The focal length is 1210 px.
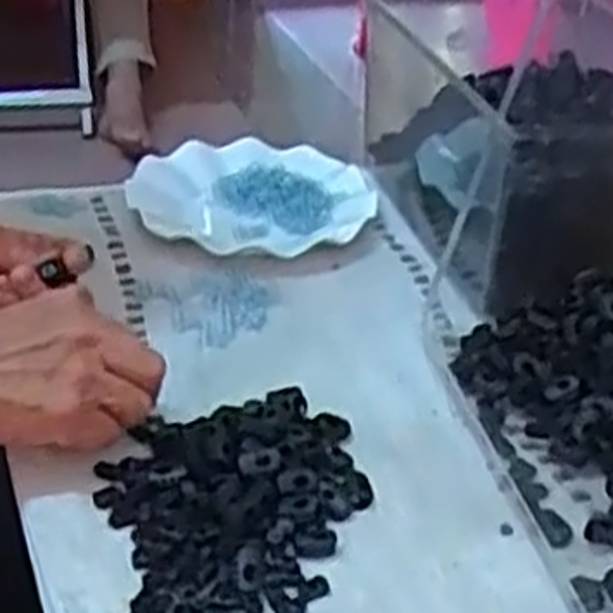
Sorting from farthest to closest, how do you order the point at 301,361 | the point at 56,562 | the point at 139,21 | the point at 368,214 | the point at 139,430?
the point at 139,21 > the point at 368,214 > the point at 301,361 > the point at 139,430 > the point at 56,562

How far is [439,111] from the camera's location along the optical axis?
37.51 inches

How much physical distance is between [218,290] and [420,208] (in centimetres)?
18.5

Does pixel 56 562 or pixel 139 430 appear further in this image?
pixel 139 430

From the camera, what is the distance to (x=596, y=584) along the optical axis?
23.05 inches

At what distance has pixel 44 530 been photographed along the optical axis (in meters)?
0.595

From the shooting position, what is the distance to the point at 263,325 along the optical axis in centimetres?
76.9

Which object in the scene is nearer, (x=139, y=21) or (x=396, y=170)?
(x=396, y=170)

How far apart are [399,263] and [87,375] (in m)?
0.307

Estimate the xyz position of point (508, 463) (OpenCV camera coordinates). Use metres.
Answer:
(0.111, 0.086, 0.666)

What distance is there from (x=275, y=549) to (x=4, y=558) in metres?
0.297

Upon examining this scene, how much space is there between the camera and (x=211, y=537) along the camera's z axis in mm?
578

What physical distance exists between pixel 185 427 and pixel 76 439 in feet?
0.227

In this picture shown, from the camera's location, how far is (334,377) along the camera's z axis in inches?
28.41

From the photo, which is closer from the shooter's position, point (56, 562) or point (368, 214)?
point (56, 562)

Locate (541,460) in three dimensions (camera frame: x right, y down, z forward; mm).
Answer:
(128, 84, 661)

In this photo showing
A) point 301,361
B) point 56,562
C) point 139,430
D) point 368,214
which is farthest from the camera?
point 368,214

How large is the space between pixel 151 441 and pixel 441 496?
0.159m

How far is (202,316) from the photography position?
2.514ft

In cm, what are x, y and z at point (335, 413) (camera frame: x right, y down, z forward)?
(1.6, 6.0, 68.2)

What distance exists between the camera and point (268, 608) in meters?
0.556

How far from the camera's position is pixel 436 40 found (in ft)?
8.827

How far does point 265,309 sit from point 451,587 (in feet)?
0.866
